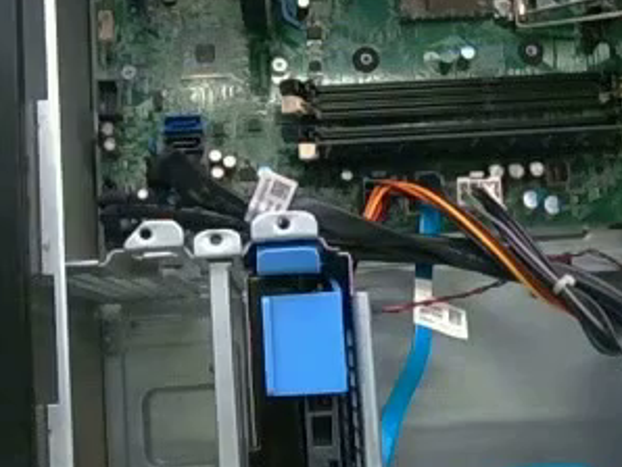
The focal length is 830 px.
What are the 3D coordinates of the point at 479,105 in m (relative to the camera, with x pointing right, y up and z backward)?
(0.074, 0.057, -0.369)

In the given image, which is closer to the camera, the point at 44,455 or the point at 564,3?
the point at 44,455

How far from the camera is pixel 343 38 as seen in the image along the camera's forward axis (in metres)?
0.381

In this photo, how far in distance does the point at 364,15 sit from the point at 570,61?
0.097 m

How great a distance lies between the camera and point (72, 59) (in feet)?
1.080

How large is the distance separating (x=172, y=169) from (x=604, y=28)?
8.22 inches

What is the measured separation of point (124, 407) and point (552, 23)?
0.259 meters

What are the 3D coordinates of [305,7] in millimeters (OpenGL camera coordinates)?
(-2, 101, -372)

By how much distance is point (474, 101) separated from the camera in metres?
0.370

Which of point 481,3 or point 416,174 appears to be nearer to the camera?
point 416,174

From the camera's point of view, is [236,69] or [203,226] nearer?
[203,226]

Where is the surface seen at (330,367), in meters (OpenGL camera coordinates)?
(0.005, -0.036, -0.219)

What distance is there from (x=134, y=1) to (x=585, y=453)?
292 mm

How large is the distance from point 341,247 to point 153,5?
0.510 feet

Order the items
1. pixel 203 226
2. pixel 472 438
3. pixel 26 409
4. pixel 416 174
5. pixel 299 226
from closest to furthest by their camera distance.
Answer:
pixel 26 409 < pixel 299 226 < pixel 203 226 < pixel 416 174 < pixel 472 438

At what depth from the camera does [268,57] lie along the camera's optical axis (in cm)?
37.9

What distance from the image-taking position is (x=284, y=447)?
220mm

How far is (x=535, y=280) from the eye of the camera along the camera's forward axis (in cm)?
30.9

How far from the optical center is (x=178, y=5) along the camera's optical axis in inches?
15.06

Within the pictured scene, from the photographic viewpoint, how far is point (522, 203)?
1.193ft

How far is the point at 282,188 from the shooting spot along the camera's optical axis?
293mm

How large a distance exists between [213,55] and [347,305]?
18.7cm

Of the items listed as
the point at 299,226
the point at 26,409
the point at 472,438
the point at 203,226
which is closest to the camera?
the point at 26,409
